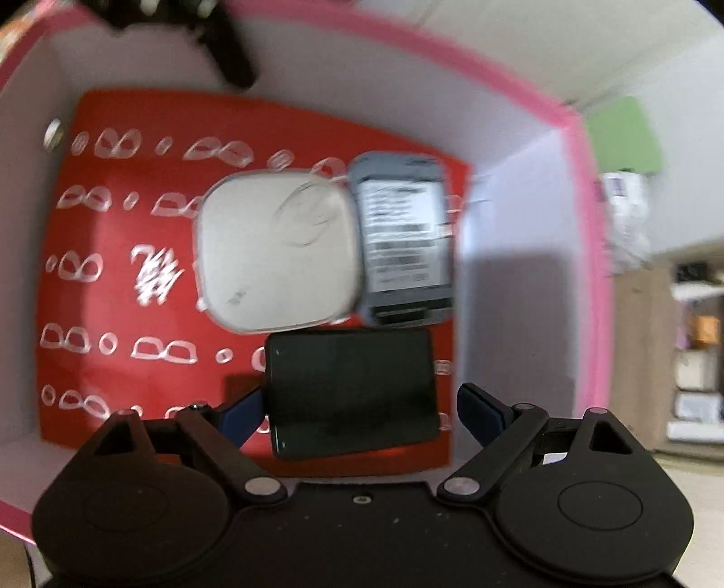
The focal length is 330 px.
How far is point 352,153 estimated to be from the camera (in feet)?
0.641

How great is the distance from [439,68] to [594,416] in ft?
0.561

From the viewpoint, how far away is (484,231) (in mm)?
228

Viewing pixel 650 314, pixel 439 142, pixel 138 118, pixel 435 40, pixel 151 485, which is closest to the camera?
pixel 151 485

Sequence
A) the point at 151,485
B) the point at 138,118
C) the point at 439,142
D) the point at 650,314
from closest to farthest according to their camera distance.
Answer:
the point at 151,485
the point at 138,118
the point at 439,142
the point at 650,314

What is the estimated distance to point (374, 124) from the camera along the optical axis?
0.629ft

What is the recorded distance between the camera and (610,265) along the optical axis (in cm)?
91.7

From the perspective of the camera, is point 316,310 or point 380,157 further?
point 380,157

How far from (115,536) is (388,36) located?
19.7 cm

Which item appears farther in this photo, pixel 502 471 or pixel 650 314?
pixel 650 314

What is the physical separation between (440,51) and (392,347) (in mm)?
164

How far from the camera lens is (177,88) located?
14.4 centimetres

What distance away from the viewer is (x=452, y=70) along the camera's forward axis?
5.45 inches

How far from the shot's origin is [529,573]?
0.114ft

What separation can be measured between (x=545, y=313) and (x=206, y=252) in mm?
188

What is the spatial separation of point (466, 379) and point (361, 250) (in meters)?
0.120

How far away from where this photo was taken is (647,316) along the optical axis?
0.653 metres

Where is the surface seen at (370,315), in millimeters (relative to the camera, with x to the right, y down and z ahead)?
(6, 1, 200)

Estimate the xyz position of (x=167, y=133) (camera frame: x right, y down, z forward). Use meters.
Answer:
(-0.113, -0.106, 0.153)

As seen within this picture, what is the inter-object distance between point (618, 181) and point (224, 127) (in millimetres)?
1177

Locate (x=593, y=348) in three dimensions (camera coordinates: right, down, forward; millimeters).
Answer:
(120, 18, 144)

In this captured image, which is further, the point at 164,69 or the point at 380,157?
the point at 380,157

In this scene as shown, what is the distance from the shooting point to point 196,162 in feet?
0.536
